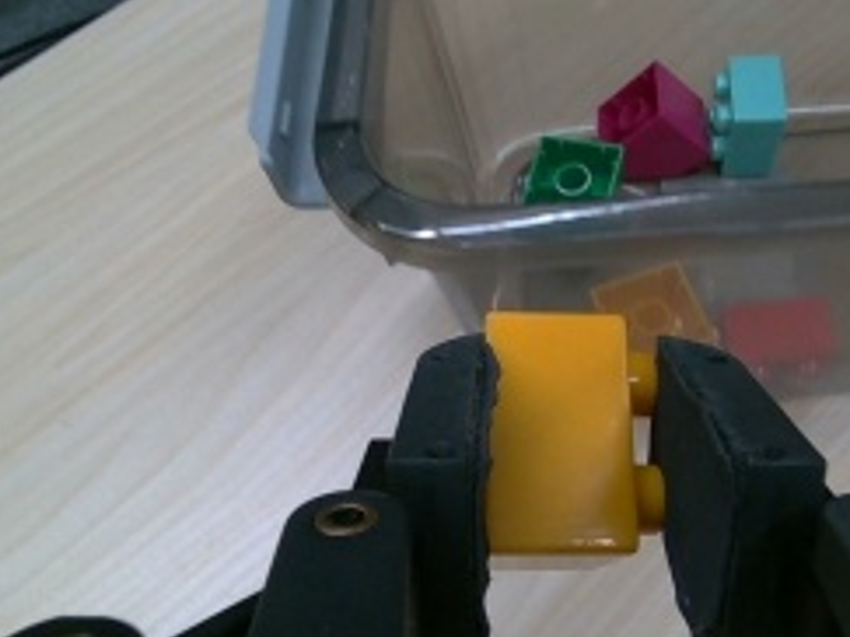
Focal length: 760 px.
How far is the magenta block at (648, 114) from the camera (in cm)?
30.4
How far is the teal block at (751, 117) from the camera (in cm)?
26.7
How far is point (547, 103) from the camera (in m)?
0.31
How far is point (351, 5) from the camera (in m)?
0.19
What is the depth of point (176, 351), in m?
0.30
